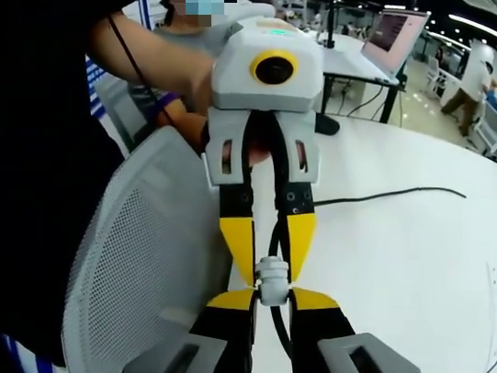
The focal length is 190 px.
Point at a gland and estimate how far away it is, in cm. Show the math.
Location: (274, 278)
Opposite edges: (256, 281), (288, 281)
Apparent size = 288 - 256 = 32 px
Actual size ≈ 2.0 cm
Distance from the camera = focal length × actual size / apparent size = 190 × 2.0 / 32 = 11.9 cm
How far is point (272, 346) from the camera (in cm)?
19.5
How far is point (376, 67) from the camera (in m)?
0.41
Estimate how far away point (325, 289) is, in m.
0.24
